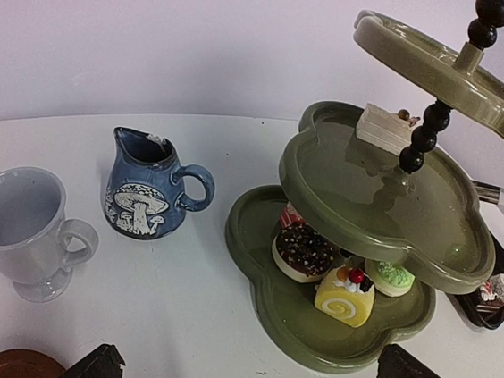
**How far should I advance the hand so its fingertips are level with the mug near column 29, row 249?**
7.9 cm

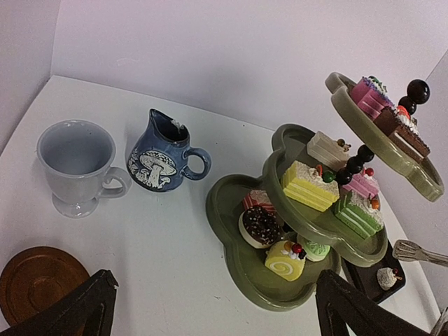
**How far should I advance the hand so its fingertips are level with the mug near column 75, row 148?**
17.3 cm

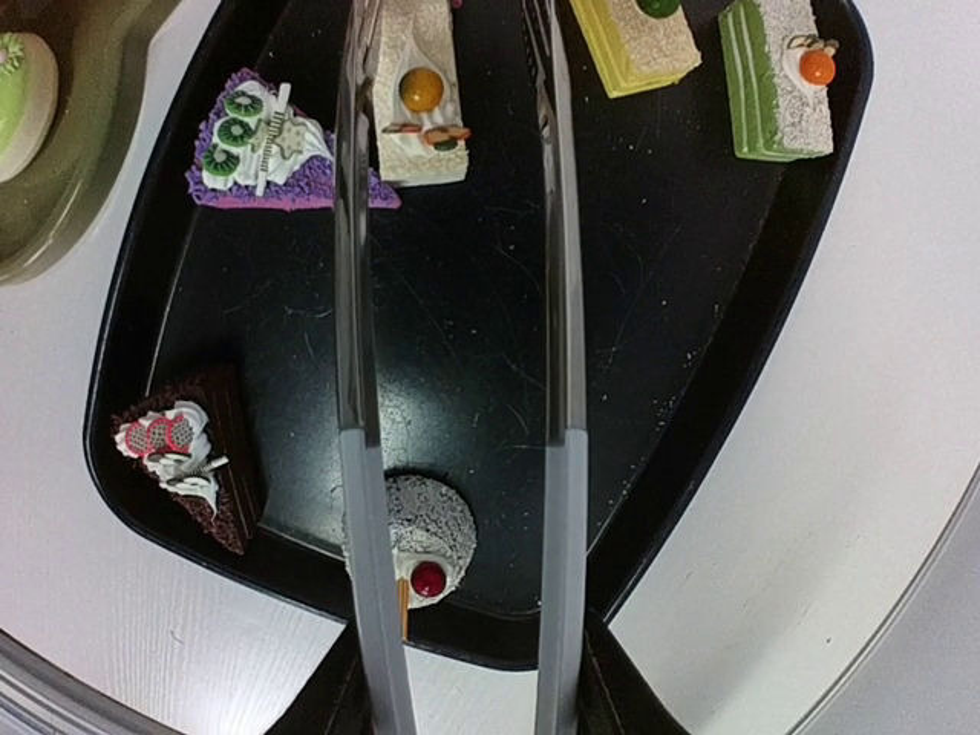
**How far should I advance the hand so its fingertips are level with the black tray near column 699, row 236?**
13.7 cm

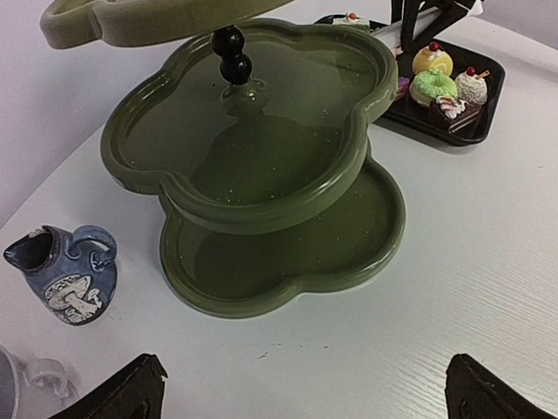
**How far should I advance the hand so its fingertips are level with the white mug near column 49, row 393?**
4.4 cm

